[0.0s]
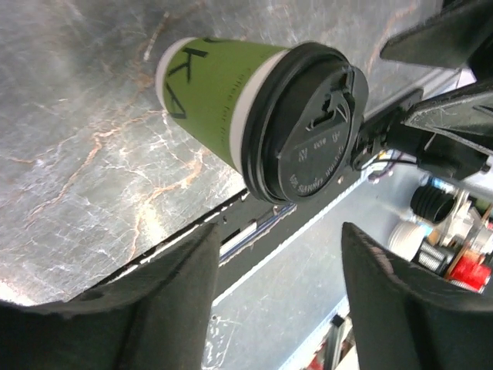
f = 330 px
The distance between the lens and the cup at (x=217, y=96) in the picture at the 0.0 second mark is 17.4 centimetres.
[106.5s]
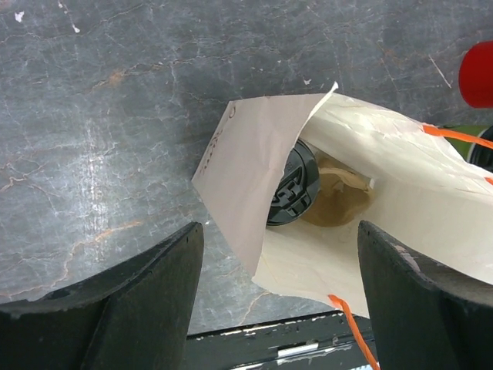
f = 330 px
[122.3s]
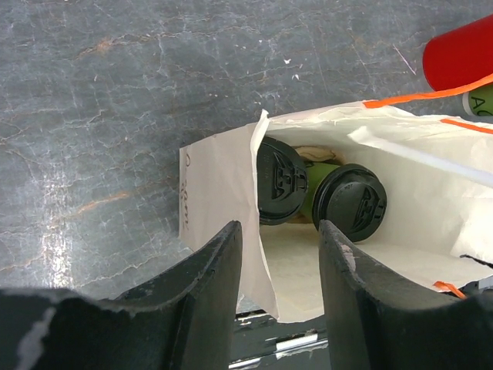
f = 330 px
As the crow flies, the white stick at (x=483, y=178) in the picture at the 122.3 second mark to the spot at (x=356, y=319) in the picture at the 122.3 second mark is 23.4 centimetres.
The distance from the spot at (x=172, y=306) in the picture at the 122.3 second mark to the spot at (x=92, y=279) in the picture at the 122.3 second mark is 37.7 centimetres.
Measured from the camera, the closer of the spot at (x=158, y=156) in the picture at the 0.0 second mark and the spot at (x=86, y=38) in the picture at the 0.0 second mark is the spot at (x=86, y=38) in the picture at the 0.0 second mark.
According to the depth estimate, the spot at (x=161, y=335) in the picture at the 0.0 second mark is 7.9 centimetres from the camera.
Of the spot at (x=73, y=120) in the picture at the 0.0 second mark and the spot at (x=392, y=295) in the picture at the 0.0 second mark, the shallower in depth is the spot at (x=392, y=295) in the picture at the 0.0 second mark.
